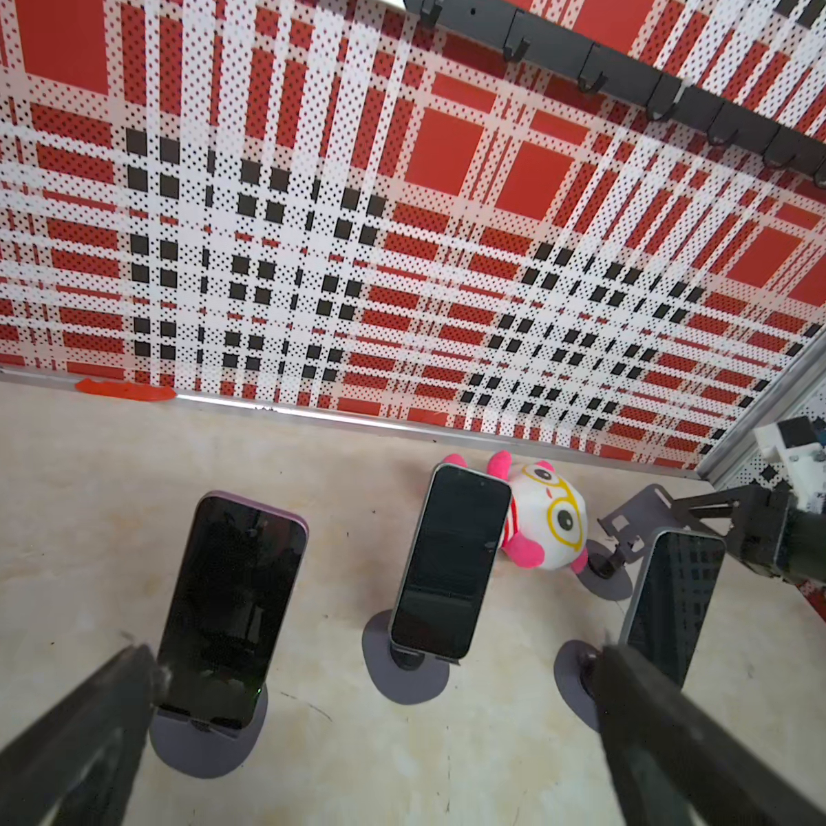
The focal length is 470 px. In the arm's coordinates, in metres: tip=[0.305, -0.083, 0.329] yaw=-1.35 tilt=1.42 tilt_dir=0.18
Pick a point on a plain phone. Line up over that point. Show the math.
Plain phone: pixel (467, 503)
Where the gripper would land: below the picture
Offset right in the picture ≈ 0.130 m
Offset up in the picture ≈ 0.221 m
Picture right, in the arm's axes = (cos(yaw), sin(yaw)) = (cos(-1.35), sin(-1.35)) = (0.219, -0.976)
Picture up, in the arm's axes = (-sin(yaw), cos(yaw)) = (0.976, 0.219)
Move = offset right × picture right + offset up × picture up = 0.130 × (0.219, -0.976) + 0.221 × (0.976, 0.219) = (0.244, -0.078) m
Goal = tip + move = (0.305, -0.083) + (0.244, -0.078) = (0.549, -0.161) m
Length of the move = √(0.244² + (-0.078)²) = 0.256 m
Lined up already (within 0.02 m)? 0.256 ≥ 0.02, so no
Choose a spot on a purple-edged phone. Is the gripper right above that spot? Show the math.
Purple-edged phone: pixel (246, 546)
Where the gripper would land: below the picture
Offset right in the picture ≈ -0.035 m
Offset up in the picture ≈ 0.142 m
Picture right, in the arm's axes = (cos(yaw), sin(yaw)) = (cos(-1.35), sin(-1.35)) = (0.219, -0.976)
Picture up, in the arm's axes = (-sin(yaw), cos(yaw)) = (0.976, 0.219)
Move = offset right × picture right + offset up × picture up = -0.035 × (0.219, -0.976) + 0.142 × (0.976, 0.219) = (0.131, 0.065) m
Goal = tip + move = (0.305, -0.083) + (0.131, 0.065) = (0.436, -0.018) m
Length of the move = √(0.131² + 0.065²) = 0.146 m
Lined up (within 0.02 m)? 0.146 ≥ 0.02, so no
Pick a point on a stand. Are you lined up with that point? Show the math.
Stand: pixel (411, 675)
Where the gripper would land: below the picture
Offset right in the picture ≈ 0.132 m
Offset up in the picture ≈ 0.166 m
Picture right, in the arm's axes = (cos(yaw), sin(yaw)) = (cos(-1.35), sin(-1.35)) = (0.219, -0.976)
Picture up, in the arm's axes = (-sin(yaw), cos(yaw)) = (0.976, 0.219)
Move = offset right × picture right + offset up × picture up = 0.132 × (0.219, -0.976) + 0.166 × (0.976, 0.219) = (0.191, -0.092) m
Goal = tip + move = (0.305, -0.083) + (0.191, -0.092) = (0.496, -0.175) m
Length of the move = √(0.191² + (-0.092)²) = 0.212 m
Lined up (within 0.02 m)? 0.212 ≥ 0.02, so no
